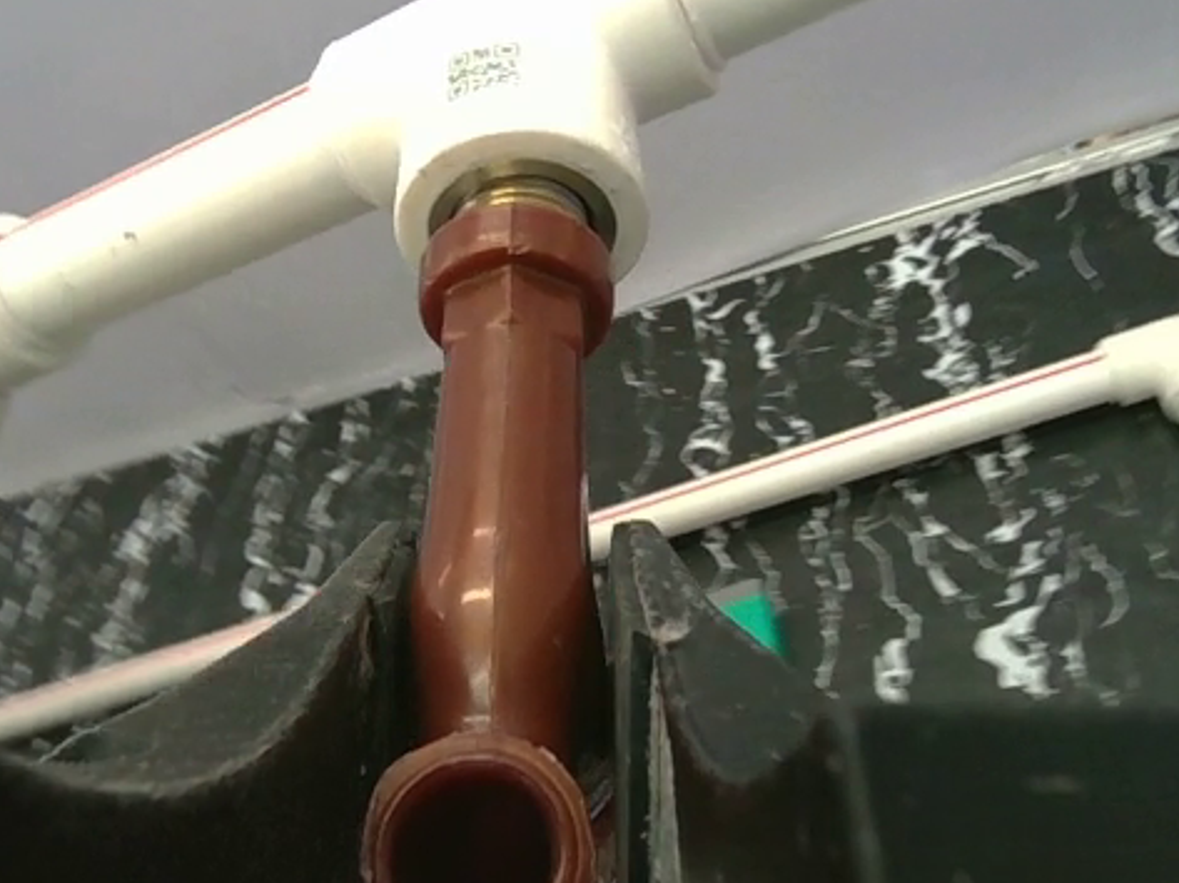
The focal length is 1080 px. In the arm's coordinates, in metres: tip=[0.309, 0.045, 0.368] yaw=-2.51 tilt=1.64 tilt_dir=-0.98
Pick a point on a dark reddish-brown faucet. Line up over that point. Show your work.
Dark reddish-brown faucet: at (479, 854)
Spot straight below the gripper: (516, 545)
Gap right in the picture: about 0.004 m
Gap up in the picture: about -0.049 m
Picture right, in the arm's axes = (cos(yaw), sin(yaw)) = (cos(-2.51), sin(-2.51)) = (-0.807, -0.590)
Picture up, in the arm's axes = (-sin(yaw), cos(yaw)) = (0.590, -0.807)
Move = gap right * picture right + gap up * picture up = 0.004 * (-0.807, -0.590) + (-0.049) * (0.590, -0.807) = (-0.032, 0.037) m
Target = tip + move = (0.309, 0.045) + (-0.032, 0.037) = (0.277, 0.082) m
Distance to move = sqrt((-0.032)^2 + 0.037^2) = 0.049 m
Lined up before moving (within 0.02 m)? 0.049 >= 0.02, so no
